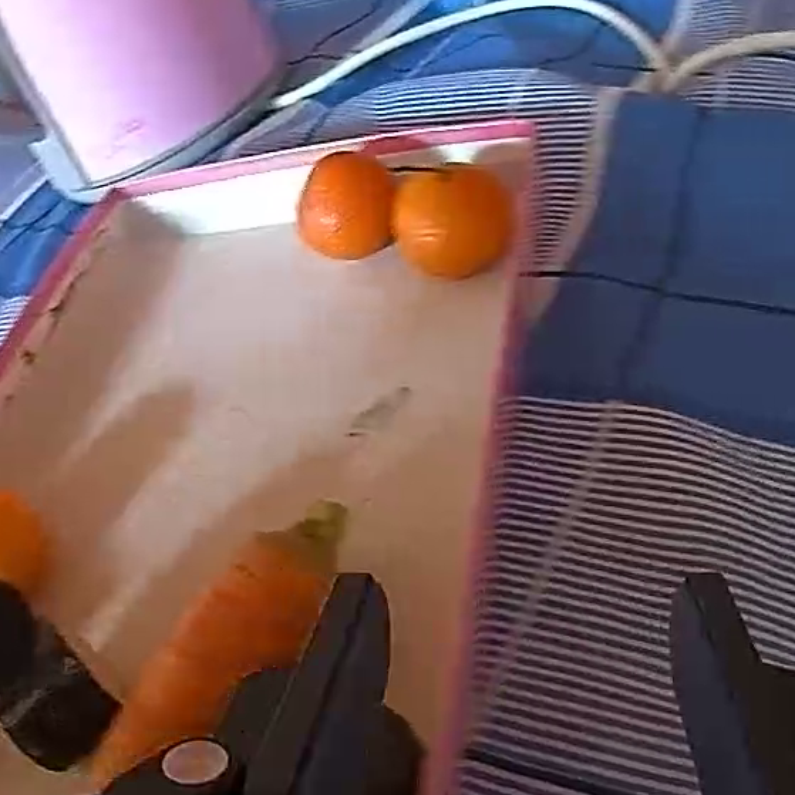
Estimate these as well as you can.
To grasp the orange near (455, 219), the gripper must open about 1.5 in.
